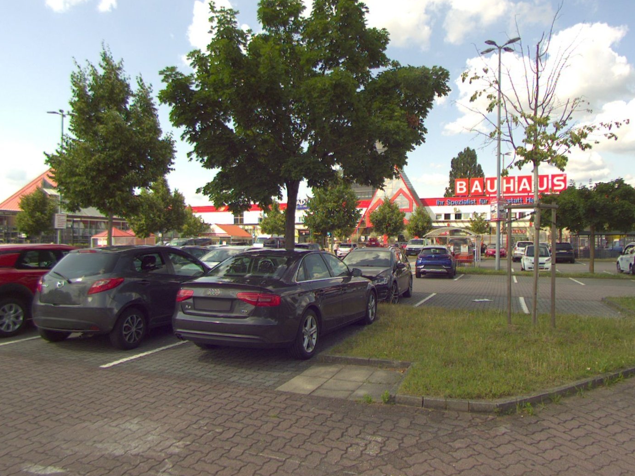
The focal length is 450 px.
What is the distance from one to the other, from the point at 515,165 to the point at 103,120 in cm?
980

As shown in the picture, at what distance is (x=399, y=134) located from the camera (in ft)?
27.9

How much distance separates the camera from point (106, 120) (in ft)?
37.2

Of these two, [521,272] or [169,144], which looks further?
[521,272]

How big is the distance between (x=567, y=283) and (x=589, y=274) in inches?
246

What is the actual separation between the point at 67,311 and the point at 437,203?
78117mm

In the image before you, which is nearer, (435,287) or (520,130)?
(520,130)

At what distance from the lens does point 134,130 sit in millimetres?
12394

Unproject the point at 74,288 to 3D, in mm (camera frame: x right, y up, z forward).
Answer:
(-3392, -676, 6273)

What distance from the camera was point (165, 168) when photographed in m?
13.9

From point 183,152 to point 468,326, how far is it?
20.7 ft

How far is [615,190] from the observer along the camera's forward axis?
21.8 metres

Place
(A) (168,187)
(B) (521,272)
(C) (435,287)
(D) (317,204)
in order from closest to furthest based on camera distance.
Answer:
(C) (435,287) < (B) (521,272) < (D) (317,204) < (A) (168,187)

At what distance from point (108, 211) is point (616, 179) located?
23.0 meters

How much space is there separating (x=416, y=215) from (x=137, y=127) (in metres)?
52.2

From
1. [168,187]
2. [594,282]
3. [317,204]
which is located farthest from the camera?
[168,187]

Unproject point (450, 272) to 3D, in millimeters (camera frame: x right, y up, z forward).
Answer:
(6829, -1714, 23136)

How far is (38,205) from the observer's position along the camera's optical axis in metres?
38.7

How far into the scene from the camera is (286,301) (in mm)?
5491

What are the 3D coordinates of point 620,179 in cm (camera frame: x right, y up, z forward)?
(1502, 278, 2248)

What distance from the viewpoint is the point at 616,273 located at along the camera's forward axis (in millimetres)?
22403

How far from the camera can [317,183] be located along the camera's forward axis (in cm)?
898

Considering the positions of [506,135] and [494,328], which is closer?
[494,328]
